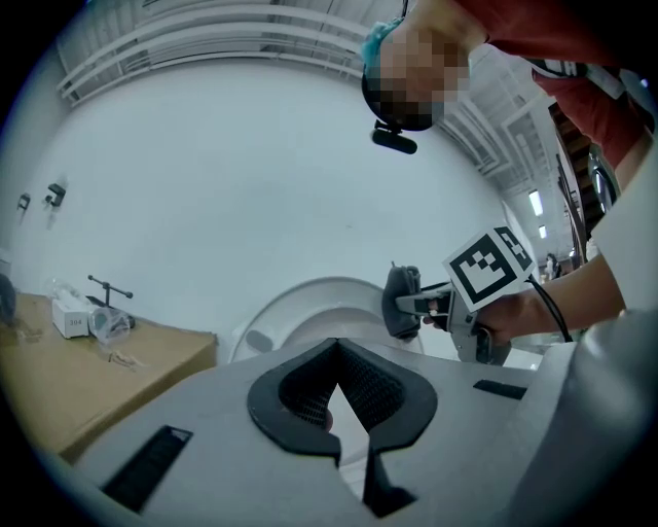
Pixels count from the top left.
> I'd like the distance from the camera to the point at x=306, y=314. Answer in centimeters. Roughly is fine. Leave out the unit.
23
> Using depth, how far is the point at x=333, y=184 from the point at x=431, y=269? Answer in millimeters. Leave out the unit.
575
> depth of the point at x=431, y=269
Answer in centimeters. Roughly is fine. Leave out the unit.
66
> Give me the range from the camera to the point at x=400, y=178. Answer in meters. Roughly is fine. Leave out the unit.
0.74
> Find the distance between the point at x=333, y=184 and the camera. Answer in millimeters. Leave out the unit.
574
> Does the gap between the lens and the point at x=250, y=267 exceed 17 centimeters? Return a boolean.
true
